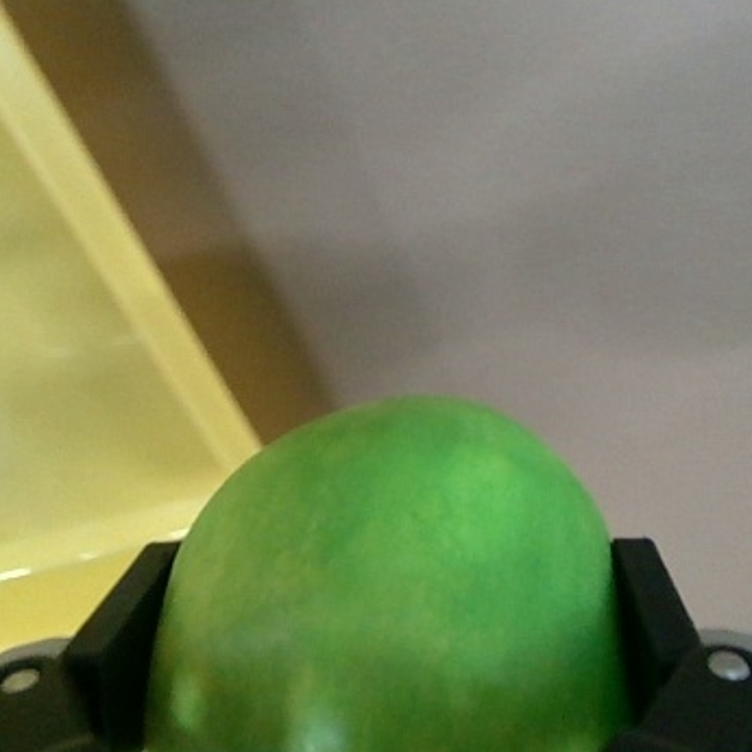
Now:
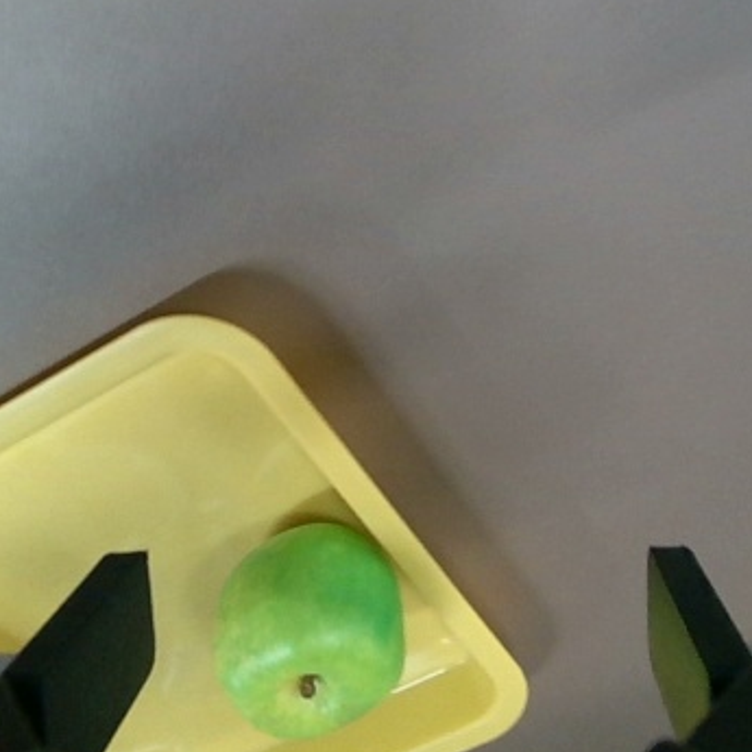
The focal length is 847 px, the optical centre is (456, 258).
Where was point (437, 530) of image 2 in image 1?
[237, 337]
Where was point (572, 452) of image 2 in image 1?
[444, 258]
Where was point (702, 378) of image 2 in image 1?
[650, 183]
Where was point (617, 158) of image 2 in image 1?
out of view
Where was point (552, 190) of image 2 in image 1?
out of view
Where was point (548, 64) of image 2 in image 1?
out of view
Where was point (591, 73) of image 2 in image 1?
out of view
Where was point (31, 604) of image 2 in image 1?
out of view
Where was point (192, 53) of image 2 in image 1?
out of view
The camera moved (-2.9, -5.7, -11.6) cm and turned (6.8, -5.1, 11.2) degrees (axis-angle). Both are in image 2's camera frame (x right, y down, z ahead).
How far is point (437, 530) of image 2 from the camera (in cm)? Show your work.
In image 1: (237, 337)
Lens distortion: small
Without the rotation = (237, 337) rotated by (-6.8, 5.1, -11.2) degrees = (341, 471)
Shift in x = 341 − 437 = -96 px
Pixels from centre = 341 − 456 = -115 px
Depth = (focal length × move right − pixels from centre × move ahead) ÷ shift = (847 × (-2.9) − (-115) × (-11.6)) ÷ (-96) = (-2456.3 − 1334) ÷ (-96) = -3790.3 ÷ (-96) = 39.5 cm
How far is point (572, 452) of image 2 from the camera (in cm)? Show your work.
In image 1: (444, 258)
Lens distortion: small
Without the rotation = (444, 258) rotated by (-6.8, 5.1, -11.2) degrees = (529, 354)
Shift in y = 354 − 452 = -98 px
Pixels from centre = 354 − 258 = 96 px
Depth = (focal length × move down − pixels from centre × move ahead) ÷ shift = (847 × (-5.7) − 96 × (-11.6)) ÷ (-98) = (-4827.9 − (-1113.6)) ÷ (-98) = -3714.3 ÷ (-98) = 37.9 cm
